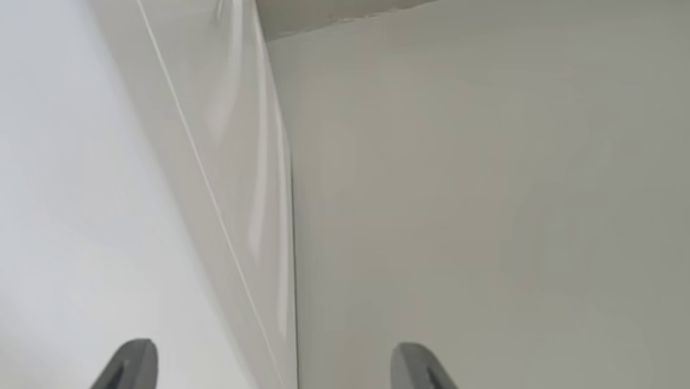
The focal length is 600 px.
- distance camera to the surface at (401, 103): 28.1 in.
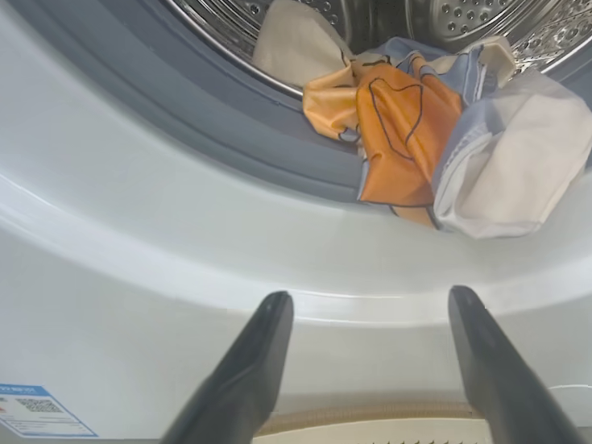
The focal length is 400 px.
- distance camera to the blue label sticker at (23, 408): 12.5 in.
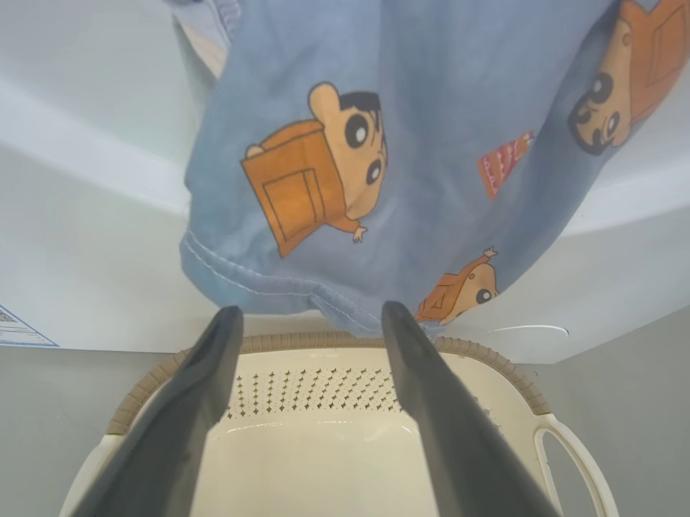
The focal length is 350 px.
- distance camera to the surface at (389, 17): 3.3 in.
